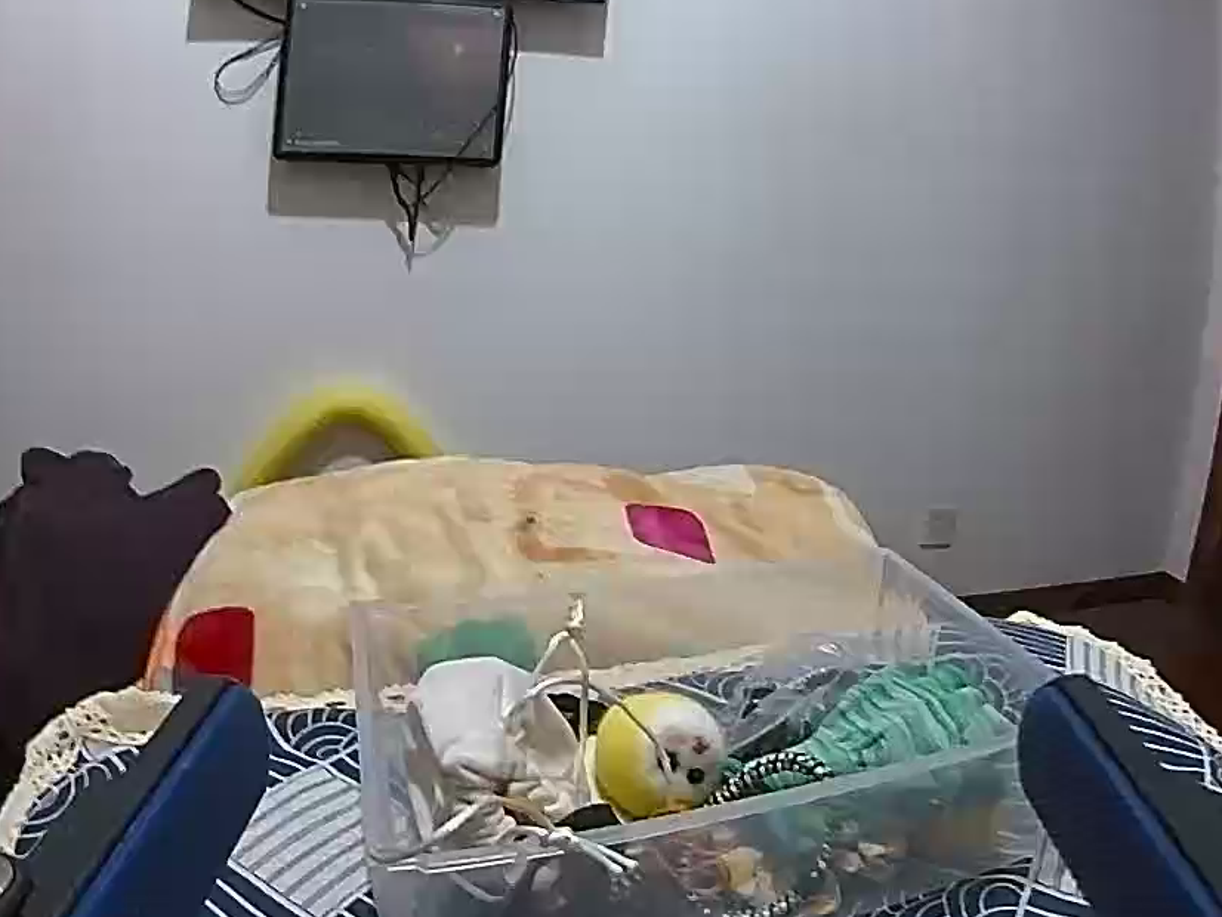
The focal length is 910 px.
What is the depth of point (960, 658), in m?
0.364
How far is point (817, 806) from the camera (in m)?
0.257
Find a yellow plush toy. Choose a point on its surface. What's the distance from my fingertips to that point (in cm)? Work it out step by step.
Where the fingertips would meet: pixel (646, 665), depth ~ 13.1 cm
Yellow plush toy: pixel (657, 762), depth ~ 30.2 cm
Forward = object depth - fingertip depth = 30.2 - 13.1 = 17.1 cm
Right of the fingertips ~ 0.4 cm
Down from the fingertips ~ 8.2 cm
Distance = sqrt(forward**2 + right**2 + down**2) = sqrt(17.1**2 + 0.4**2 + 8.2**2) = 19.0 cm
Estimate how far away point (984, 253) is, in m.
1.874
